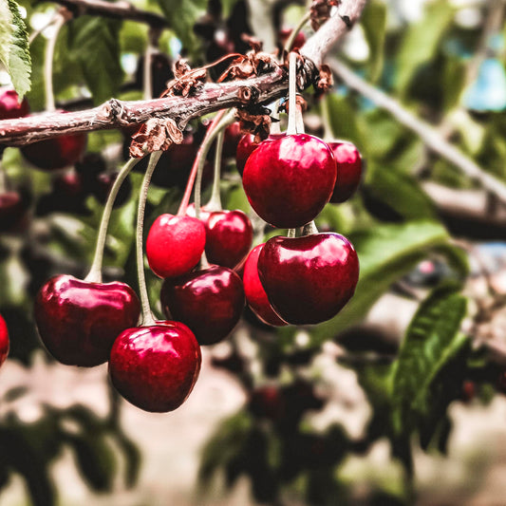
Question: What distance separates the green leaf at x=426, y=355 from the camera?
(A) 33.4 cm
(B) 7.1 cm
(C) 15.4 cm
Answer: A

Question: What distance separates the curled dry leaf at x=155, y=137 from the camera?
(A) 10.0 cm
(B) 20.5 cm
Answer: B

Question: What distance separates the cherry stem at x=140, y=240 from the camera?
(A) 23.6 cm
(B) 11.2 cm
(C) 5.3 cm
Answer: A

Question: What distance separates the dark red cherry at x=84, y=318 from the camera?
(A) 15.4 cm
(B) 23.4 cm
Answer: B

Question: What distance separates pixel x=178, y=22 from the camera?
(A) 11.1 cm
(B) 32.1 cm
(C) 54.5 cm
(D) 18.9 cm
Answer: B

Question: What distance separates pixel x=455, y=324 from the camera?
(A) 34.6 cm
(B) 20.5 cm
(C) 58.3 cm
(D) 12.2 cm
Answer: A

